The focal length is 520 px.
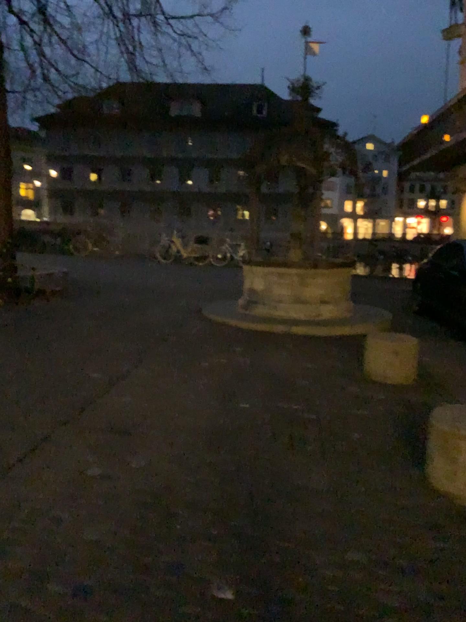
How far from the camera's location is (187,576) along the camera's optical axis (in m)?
2.00

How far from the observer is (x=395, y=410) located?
4078mm

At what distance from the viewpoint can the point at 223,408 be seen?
396cm

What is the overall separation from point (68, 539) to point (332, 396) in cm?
268

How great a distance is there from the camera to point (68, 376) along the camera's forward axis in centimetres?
449

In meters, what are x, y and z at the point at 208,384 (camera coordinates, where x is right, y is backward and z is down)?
(-0.20, -4.54, 0.70)

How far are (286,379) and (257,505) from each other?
2.31 meters

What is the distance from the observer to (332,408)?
160 inches

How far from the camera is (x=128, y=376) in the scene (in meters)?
4.61

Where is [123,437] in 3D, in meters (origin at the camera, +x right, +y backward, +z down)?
(-0.69, -3.30, 0.84)

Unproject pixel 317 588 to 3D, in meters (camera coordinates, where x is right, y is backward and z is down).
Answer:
(0.32, -1.96, 1.07)

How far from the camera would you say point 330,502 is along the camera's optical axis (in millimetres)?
2607

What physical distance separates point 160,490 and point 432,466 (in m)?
1.43

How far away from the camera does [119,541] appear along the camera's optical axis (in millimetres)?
2188

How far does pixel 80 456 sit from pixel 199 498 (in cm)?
82

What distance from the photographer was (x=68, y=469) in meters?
2.83

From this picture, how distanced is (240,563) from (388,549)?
25.7 inches
